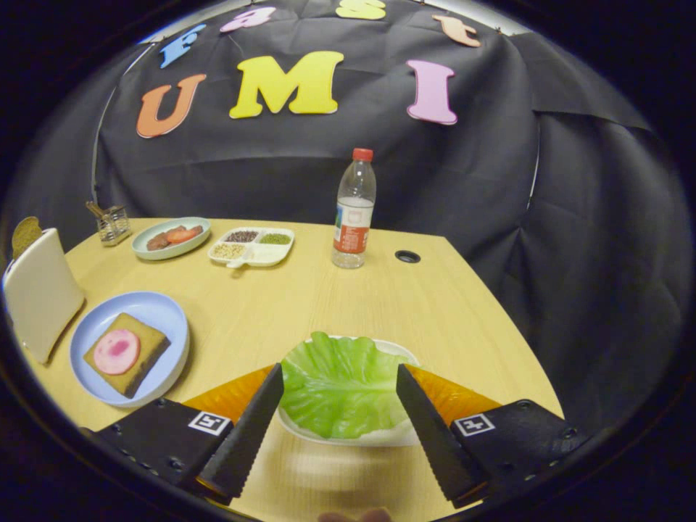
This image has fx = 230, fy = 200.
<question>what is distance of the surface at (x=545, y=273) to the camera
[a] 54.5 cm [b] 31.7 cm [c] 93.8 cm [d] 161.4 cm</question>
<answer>[a]</answer>
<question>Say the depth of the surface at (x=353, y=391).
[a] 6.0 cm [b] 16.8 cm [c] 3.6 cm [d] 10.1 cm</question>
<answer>[b]</answer>
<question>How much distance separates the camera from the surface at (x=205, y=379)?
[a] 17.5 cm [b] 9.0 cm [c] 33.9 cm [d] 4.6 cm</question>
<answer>[a]</answer>
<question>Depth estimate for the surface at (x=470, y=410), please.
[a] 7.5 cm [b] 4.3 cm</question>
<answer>[a]</answer>
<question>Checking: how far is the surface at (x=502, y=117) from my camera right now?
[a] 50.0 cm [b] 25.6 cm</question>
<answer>[a]</answer>
